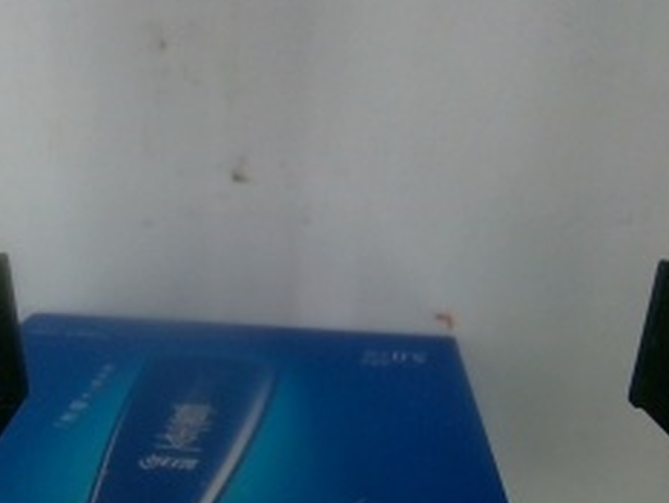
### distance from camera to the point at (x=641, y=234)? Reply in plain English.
The point at (x=641, y=234) is at a depth of 33.1 cm.

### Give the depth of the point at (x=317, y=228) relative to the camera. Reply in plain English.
The point at (x=317, y=228) sits 33.4 cm from the camera.

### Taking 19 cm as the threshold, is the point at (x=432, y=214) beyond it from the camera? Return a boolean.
True

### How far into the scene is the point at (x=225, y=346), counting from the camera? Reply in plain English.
From where the picture was taken, the point at (x=225, y=346) is about 32.7 cm away.

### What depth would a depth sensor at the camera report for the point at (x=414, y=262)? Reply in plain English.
The camera depth at the point at (x=414, y=262) is 33.8 cm.

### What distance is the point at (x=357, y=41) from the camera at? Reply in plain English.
The camera is separated from the point at (x=357, y=41) by 30.3 cm.

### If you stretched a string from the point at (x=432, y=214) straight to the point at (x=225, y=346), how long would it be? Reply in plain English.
The Euclidean distance from the point at (x=432, y=214) to the point at (x=225, y=346) measures 12.8 cm.

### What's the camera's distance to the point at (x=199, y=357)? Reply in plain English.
The distance from the camera to the point at (x=199, y=357) is 31.1 cm.

